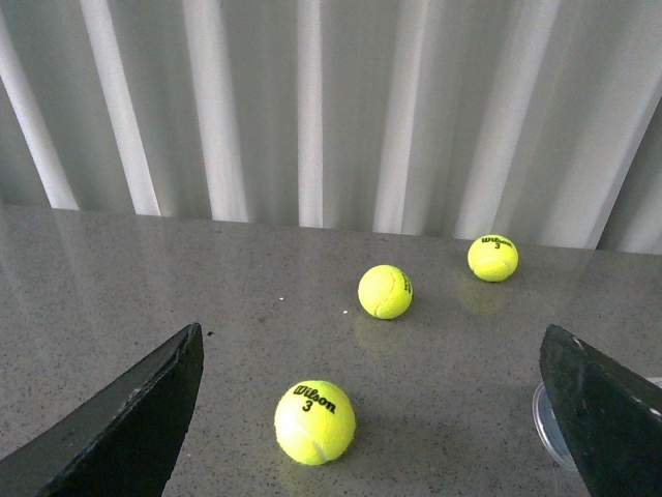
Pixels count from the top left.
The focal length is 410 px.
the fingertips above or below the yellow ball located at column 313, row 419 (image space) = above
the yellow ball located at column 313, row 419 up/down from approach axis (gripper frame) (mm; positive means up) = -204
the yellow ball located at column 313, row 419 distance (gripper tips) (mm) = 247
